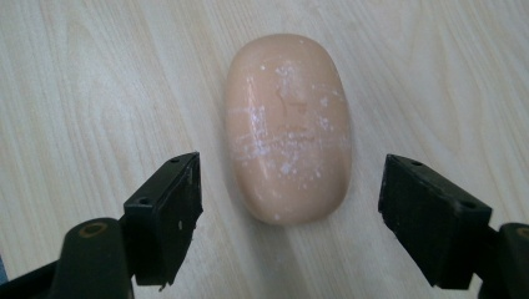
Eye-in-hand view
Question: How wide do my fingers need to spread to hold the peach-coloured oval soap bar? (Unit: centimeters)
Answer: 5.7 cm

Question: Report the depth value at the peach-coloured oval soap bar. (Unit: centimeters)
Answer: 11.9 cm

